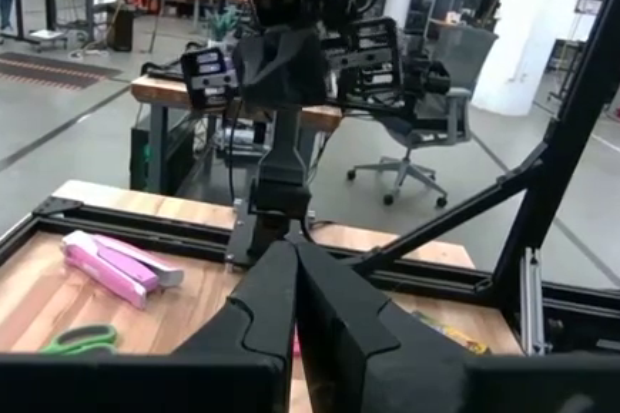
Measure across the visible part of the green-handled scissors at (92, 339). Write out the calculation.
Real span ≈ 7.1 cm
Endpoints: (53, 341), (115, 339)
Span in the image = √((115 − 53)² + (341 − 339)²) = 62 px
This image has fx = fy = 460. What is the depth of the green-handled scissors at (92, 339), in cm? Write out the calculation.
Depth = focal length × real span ÷ span in the image = 460 × 7.1 ÷ 62 = 52.7 cm
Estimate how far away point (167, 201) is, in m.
0.86
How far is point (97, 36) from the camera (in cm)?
573.0
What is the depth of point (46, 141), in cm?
326.8
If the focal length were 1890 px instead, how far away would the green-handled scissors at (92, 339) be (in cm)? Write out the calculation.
Depth = focal length × real span ÷ span in the image = 1890 × 7.1 ÷ 62 = 216.4 cm
